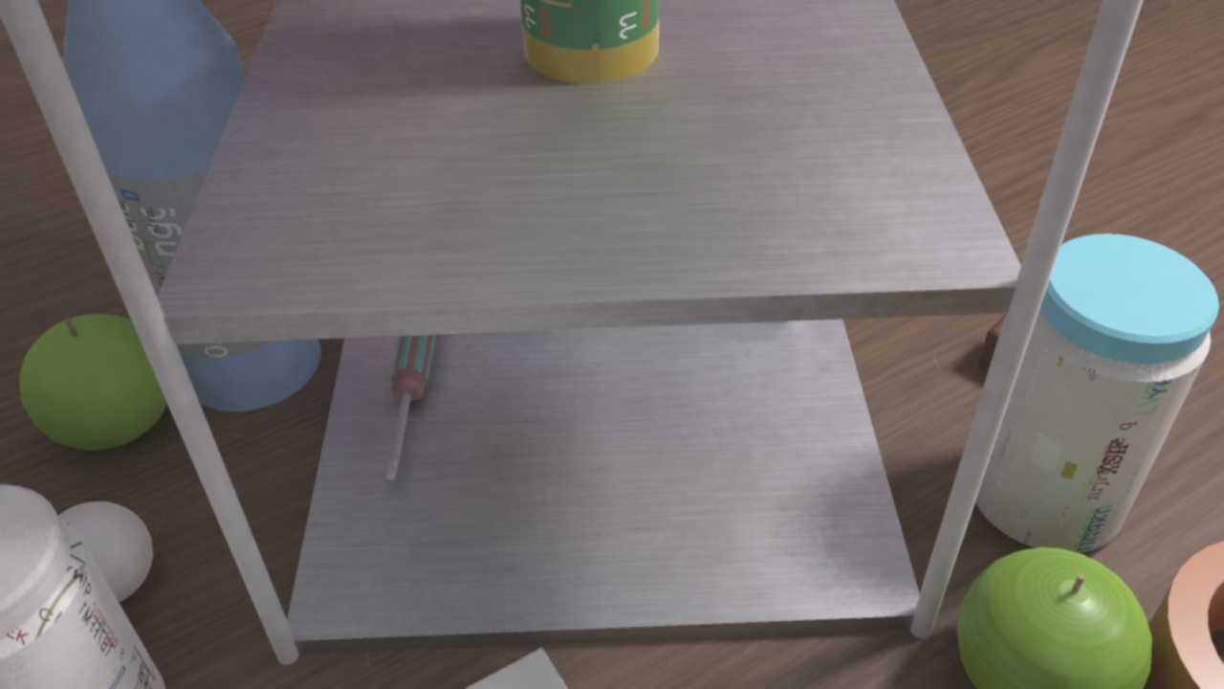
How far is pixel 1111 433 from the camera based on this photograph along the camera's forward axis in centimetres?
45.1

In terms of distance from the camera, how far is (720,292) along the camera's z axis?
350 mm

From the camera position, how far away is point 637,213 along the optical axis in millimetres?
381

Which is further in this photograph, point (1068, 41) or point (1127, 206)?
point (1068, 41)

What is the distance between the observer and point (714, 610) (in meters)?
0.483

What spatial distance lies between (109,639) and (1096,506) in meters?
0.409

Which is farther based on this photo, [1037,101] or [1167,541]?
[1037,101]

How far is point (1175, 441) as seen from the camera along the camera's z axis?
0.563 meters

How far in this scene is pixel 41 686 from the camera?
0.385m

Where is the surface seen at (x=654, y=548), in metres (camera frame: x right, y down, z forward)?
(0.020, 0.094, 0.507)

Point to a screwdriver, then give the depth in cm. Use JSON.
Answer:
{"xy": [408, 385], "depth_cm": 56.6}

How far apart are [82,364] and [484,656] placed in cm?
24.2

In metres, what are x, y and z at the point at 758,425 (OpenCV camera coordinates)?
(0.075, 0.041, 0.562)

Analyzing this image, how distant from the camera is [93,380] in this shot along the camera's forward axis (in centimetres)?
53.1

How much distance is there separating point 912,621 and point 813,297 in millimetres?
202

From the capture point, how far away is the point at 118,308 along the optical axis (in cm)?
65.3

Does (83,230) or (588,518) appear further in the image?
(83,230)

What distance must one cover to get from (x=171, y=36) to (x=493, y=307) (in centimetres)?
21.9
